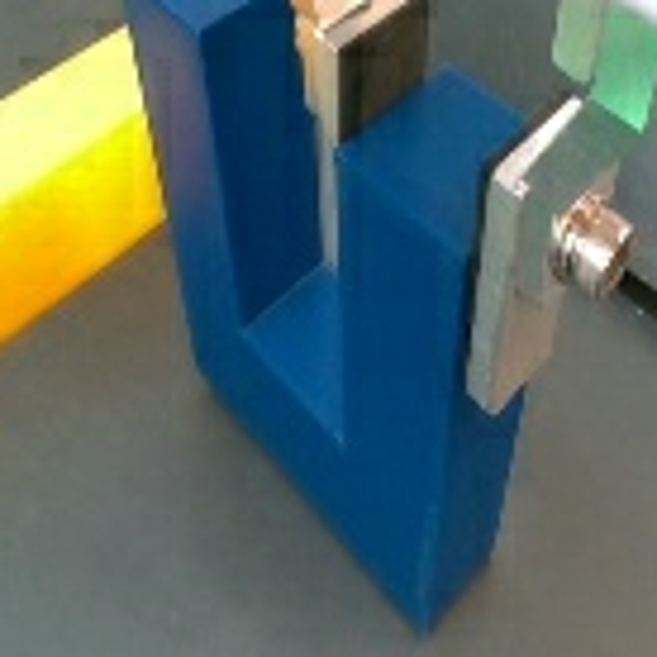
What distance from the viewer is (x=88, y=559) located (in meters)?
0.212

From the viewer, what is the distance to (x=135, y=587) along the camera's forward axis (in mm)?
206

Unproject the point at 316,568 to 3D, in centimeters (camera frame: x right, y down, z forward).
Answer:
(-0.3, 5.1, 20.6)

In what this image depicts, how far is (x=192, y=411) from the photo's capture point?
0.785 ft

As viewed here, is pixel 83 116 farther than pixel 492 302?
Yes

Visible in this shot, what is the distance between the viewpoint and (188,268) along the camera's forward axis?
230 millimetres

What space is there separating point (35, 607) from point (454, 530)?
0.115m

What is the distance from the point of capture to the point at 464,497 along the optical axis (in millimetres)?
178

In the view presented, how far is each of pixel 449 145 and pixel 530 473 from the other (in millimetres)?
102

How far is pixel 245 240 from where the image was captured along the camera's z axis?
0.673 feet

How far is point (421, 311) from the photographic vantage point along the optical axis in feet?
0.473

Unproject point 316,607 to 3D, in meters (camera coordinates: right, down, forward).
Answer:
(-0.003, 0.057, 0.200)

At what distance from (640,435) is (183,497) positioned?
0.461 feet

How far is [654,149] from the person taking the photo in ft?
0.825

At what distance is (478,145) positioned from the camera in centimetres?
14.4

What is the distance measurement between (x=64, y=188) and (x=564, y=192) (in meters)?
0.186

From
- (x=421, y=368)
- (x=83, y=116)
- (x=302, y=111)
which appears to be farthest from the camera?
(x=83, y=116)

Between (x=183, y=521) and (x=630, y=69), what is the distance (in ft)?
0.515

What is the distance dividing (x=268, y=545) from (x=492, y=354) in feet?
0.326

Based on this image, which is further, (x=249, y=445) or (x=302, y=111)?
(x=249, y=445)

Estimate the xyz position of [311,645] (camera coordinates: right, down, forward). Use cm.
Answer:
(-0.4, 6.3, 19.4)

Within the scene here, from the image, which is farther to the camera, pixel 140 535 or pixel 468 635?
pixel 140 535

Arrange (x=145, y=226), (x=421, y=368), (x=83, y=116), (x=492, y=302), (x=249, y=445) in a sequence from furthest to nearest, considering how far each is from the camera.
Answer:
(x=145, y=226) > (x=83, y=116) > (x=249, y=445) > (x=421, y=368) > (x=492, y=302)
